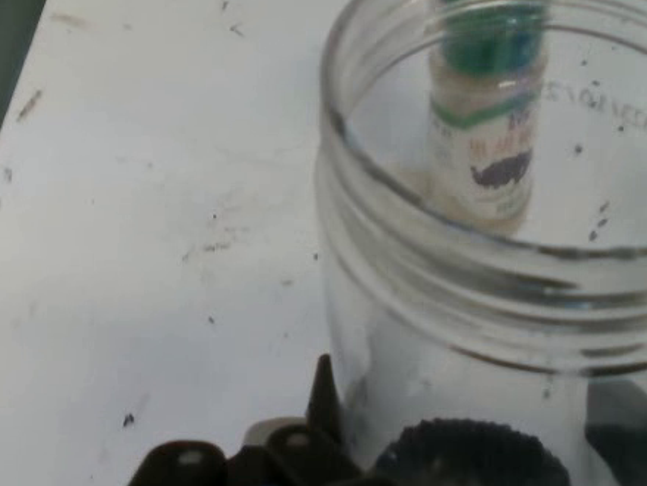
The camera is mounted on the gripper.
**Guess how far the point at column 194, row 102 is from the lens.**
~38.4 centimetres

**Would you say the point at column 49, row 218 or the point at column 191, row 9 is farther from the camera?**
the point at column 191, row 9

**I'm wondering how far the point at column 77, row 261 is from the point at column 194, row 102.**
~8.9 centimetres

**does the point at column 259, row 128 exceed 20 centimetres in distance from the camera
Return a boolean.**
true

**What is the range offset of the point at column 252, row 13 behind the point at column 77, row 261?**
~6.9 centimetres

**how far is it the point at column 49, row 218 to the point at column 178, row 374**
~9.6 centimetres

